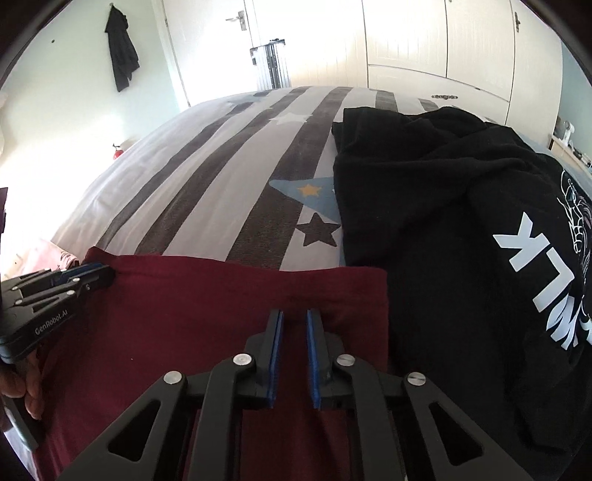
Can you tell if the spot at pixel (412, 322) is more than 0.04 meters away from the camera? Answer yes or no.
yes
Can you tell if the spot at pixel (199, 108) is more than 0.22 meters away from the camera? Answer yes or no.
yes
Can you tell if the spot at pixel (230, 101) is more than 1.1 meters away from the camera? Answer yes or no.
no
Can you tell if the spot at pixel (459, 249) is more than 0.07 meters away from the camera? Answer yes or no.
yes
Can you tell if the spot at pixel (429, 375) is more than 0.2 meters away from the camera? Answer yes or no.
no
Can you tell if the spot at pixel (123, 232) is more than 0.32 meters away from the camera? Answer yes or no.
no
